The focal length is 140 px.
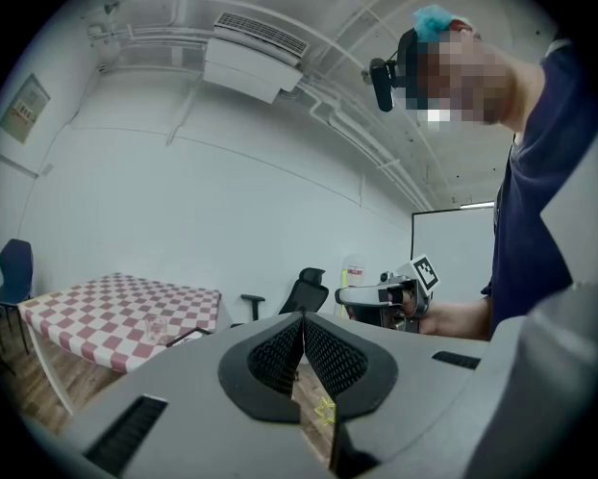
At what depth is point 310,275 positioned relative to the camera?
55.05 inches

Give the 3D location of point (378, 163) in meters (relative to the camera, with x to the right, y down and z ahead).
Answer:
(1.203, -1.157, 1.894)

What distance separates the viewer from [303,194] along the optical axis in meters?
1.67

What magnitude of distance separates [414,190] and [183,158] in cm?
361.2

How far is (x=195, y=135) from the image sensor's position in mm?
1103

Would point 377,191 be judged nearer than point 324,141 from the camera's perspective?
No

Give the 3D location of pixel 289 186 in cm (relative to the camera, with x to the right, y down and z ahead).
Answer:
(-10.5, -60.7, 158.7)

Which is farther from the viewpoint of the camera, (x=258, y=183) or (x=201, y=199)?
(x=258, y=183)

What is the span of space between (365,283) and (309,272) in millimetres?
1282

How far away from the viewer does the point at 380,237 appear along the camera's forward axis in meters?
2.39

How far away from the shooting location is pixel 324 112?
1437 mm

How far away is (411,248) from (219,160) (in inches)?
78.29

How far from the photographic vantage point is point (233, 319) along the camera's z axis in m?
1.25

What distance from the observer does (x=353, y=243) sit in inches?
80.11

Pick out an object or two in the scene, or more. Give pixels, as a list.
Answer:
- cup [156,329]

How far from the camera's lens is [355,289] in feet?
0.66

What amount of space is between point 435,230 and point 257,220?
1630 millimetres
